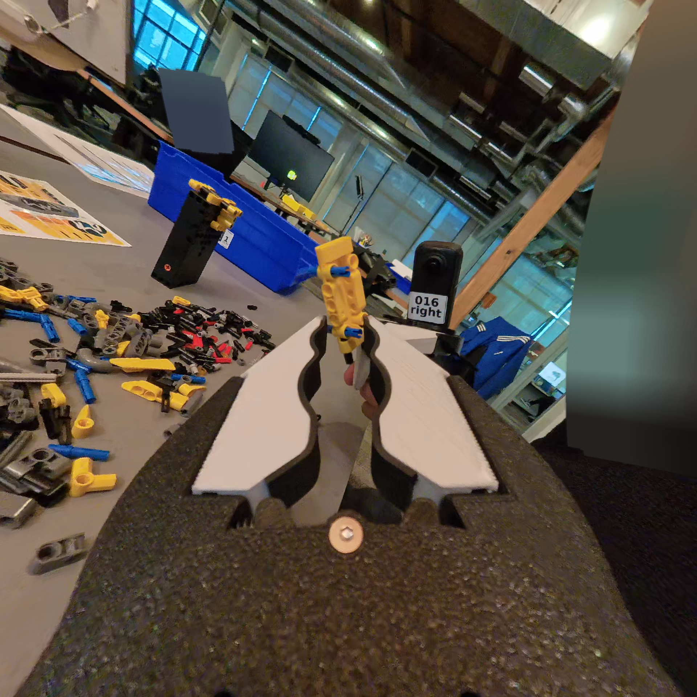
The yellow beam assembly located at (341, 294) appears at a camera distance of 5.9 inches.
Relative to the camera, point (5, 422) sits at a depth of 5.2 inches.
The grey table located at (124, 271) is at a depth of 11.8 inches.
A string stretched from the blue bin located at (256, 241) to the yellow beam assembly located at (341, 294) would measure 16.6 inches.
